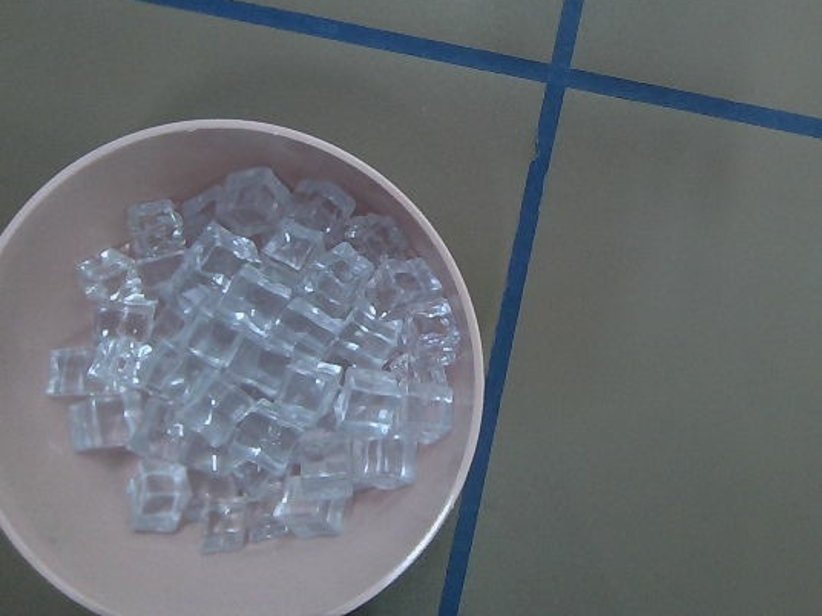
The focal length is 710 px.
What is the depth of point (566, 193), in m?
0.37
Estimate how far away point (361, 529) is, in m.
0.32
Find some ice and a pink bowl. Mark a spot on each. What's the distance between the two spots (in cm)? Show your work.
Ice: at (158, 492), depth ≈ 31.7 cm
Pink bowl: at (63, 497), depth ≈ 29.9 cm
Gap across the image ≈ 3.3 cm
Depth gap = 31.7 - 29.9 = 1.8 cm
Distance = sqrt(gap across the image^2 + depth gap^2) = sqrt(3.3^2 + 1.8^2) = 3.8 cm
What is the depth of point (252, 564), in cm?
31.6
